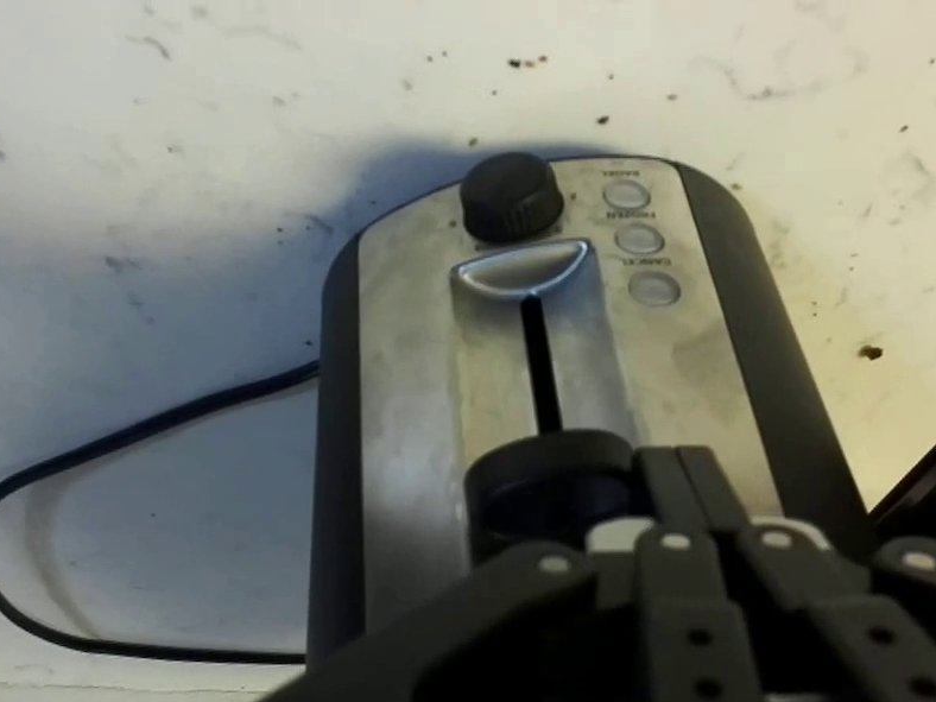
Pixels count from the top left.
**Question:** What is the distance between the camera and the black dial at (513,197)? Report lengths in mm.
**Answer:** 235 mm.

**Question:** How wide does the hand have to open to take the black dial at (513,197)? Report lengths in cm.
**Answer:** 2.7 cm.

